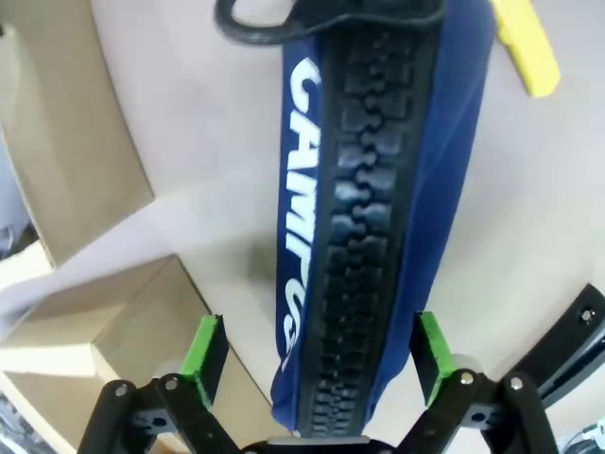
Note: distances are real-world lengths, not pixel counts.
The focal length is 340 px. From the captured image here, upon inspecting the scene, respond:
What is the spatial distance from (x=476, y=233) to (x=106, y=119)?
21.4cm

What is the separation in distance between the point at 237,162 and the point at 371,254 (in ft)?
0.379

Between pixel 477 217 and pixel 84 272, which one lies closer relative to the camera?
pixel 477 217

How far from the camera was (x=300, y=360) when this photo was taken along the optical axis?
105 mm

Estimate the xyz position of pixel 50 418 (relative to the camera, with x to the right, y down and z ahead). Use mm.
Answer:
(-226, 166, 212)

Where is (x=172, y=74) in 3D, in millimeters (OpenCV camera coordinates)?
(-69, -85, 159)

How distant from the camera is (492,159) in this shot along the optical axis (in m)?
0.151

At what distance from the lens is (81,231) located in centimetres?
13.6

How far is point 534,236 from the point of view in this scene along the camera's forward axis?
16.3 cm

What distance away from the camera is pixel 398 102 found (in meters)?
0.068

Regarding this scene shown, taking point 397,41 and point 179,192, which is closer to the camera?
point 397,41

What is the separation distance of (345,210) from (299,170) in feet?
0.280

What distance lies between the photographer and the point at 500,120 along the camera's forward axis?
5.61 inches

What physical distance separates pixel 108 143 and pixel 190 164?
49 millimetres

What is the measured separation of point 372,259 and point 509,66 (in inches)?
5.16

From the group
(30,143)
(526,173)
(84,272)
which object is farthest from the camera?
(84,272)

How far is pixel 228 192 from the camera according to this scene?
0.183 meters

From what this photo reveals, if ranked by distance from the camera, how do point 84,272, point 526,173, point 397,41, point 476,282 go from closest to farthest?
point 397,41
point 526,173
point 476,282
point 84,272

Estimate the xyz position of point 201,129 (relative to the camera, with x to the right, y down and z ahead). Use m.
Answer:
(-0.054, -0.056, 0.170)

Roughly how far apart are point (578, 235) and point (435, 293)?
9.9 cm

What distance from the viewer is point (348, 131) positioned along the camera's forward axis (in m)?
0.072

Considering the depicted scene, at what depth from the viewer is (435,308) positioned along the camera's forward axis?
0.632 ft

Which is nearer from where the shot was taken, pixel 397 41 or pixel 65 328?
pixel 397 41
